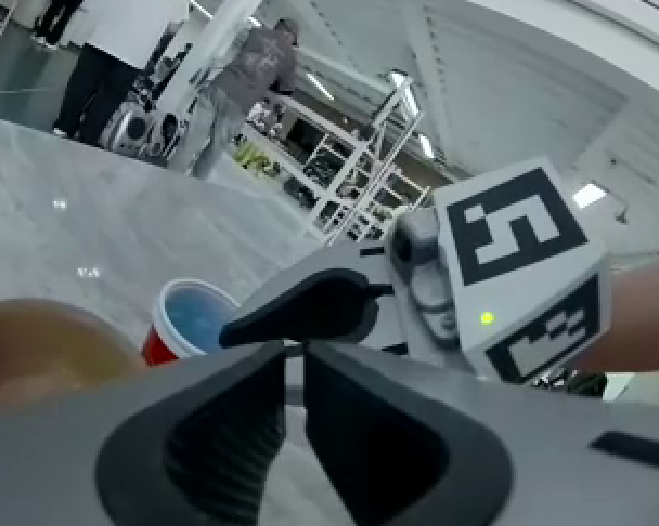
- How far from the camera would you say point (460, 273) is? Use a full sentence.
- The camera is separated from point (460, 273) by 14.0 cm.
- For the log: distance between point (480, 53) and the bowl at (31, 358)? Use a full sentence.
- The direct distance between point (480, 53) and the bowl at (31, 358) works out to 356.6 cm.
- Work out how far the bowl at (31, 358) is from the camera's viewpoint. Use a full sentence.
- From where the picture was taken, the bowl at (31, 358) is about 15.8 cm away.
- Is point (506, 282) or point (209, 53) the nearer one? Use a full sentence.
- Between point (506, 282) and point (209, 53), the one that comes first in depth is point (506, 282).
